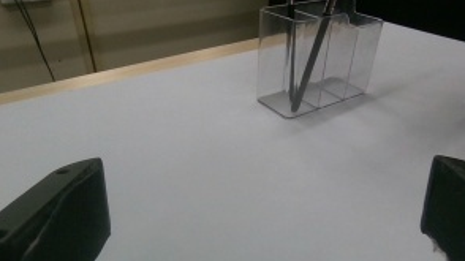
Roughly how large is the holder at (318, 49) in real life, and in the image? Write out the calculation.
Actual size ≈ 11.8 cm
Edge pixels: (320, 0), (320, 106)
Size in pixels = 106 − 0 = 106 px
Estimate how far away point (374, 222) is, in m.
0.240
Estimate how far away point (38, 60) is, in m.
1.325
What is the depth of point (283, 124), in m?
0.350
